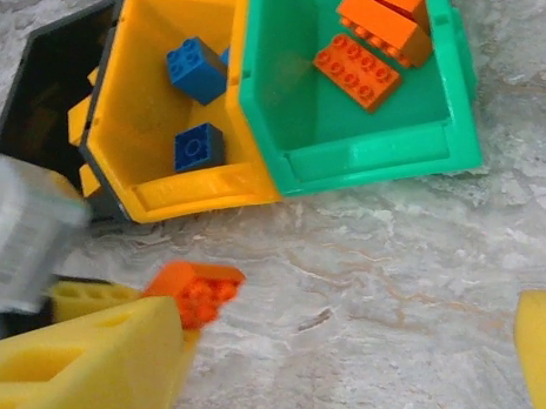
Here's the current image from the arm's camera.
(1) Which of the gripper's sides, left or right, faces the blue brick at pixel x=198, y=147 from the wrist camera's view?
Solution: left
(2) To separate the orange lego at pixel x=368, y=80 from the blue brick at pixel x=198, y=147 by inserting the gripper between them, on which side of the blue brick at pixel x=198, y=147 does it enter in the image, right or left?
Solution: right
(3) Starting at the middle of the photo, does the path to the orange lego at pixel x=368, y=80 head towards or away from the left border?
Solution: away from
(4) Viewing this photo on a small screen that starts at the top and scrolls down, which of the orange lego at pixel x=368, y=80 or the blue brick at pixel x=198, y=147 comes into view first?
Solution: the orange lego
